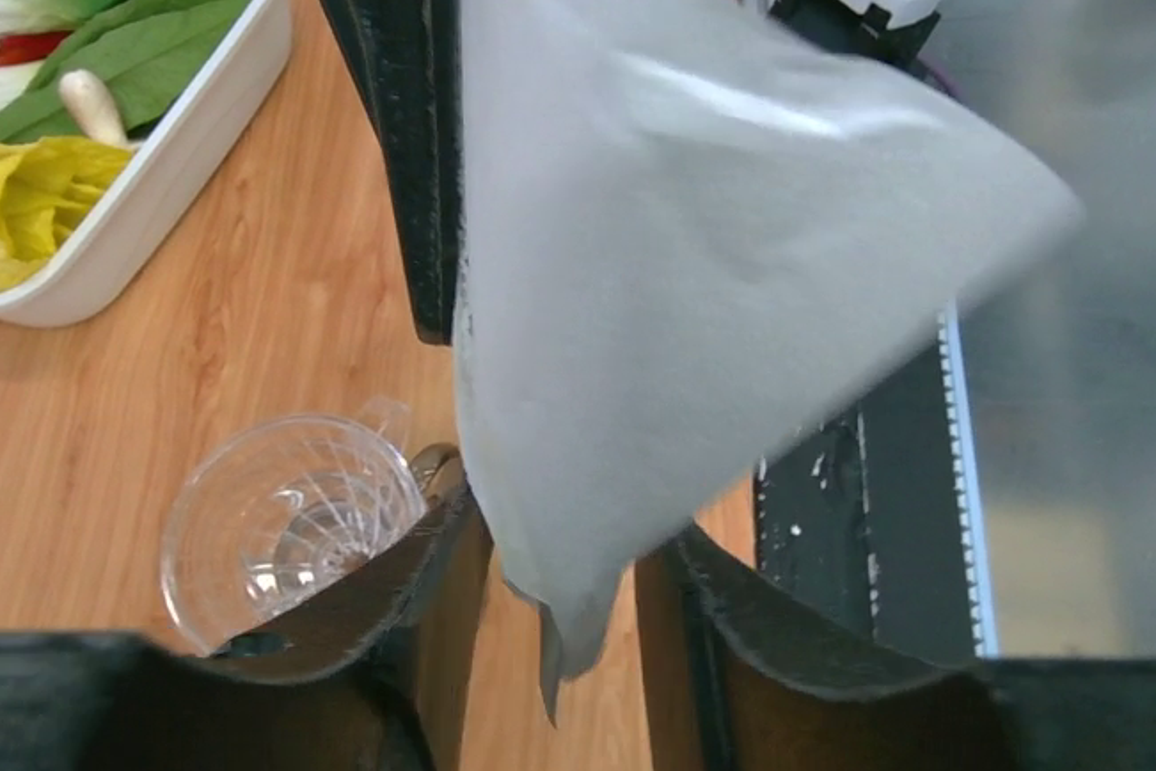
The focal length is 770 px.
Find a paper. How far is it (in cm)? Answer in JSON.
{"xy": [741, 206], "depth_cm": 6.0}
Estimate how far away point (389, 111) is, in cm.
8.9
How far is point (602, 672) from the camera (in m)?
0.438
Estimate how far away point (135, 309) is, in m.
0.539
